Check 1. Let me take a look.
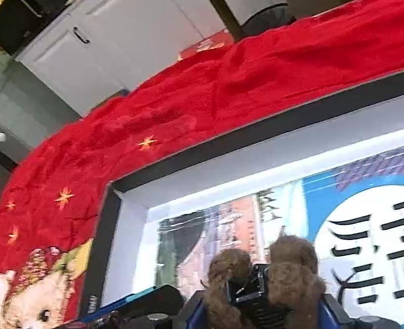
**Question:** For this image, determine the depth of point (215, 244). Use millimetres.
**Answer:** roughly 226 mm

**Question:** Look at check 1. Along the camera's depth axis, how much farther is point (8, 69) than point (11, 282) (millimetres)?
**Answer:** roughly 1625 mm

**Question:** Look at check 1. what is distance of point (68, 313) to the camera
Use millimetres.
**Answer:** roughly 299 mm

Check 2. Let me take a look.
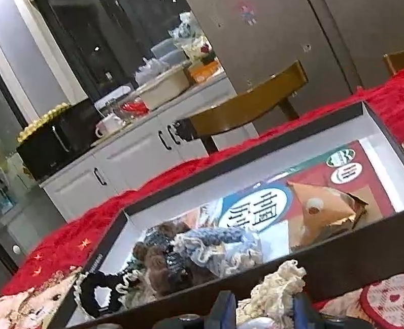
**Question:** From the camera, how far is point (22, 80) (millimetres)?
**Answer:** roughly 2412 mm

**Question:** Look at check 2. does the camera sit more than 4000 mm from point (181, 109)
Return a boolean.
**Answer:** false

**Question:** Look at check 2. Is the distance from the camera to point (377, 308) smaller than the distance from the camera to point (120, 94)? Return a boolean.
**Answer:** true

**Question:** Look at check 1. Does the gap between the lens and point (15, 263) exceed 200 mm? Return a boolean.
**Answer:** true

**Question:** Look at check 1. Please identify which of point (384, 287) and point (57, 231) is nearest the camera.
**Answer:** point (384, 287)

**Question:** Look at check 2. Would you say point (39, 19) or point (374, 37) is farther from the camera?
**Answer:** point (39, 19)

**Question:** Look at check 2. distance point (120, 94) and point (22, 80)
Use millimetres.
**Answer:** roughly 794 mm

